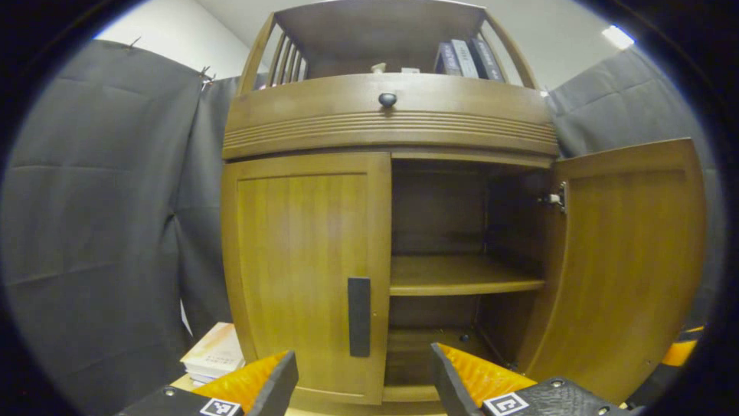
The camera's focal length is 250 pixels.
Query: does the camera sit more than 9 inches from the surface at x=289, y=329
Return a boolean.
Result: True
Query: How far does the surface at x=235, y=188 lie from the point of view of this shot in inches?
Result: 14.8
Query: Given the surface at x=264, y=65 and the surface at x=417, y=328, return the one farther from the camera.
Result: surface at x=264, y=65
Query: Would you say the surface at x=505, y=147 lies more than 30 inches from where the camera is? Return a boolean.
Result: False
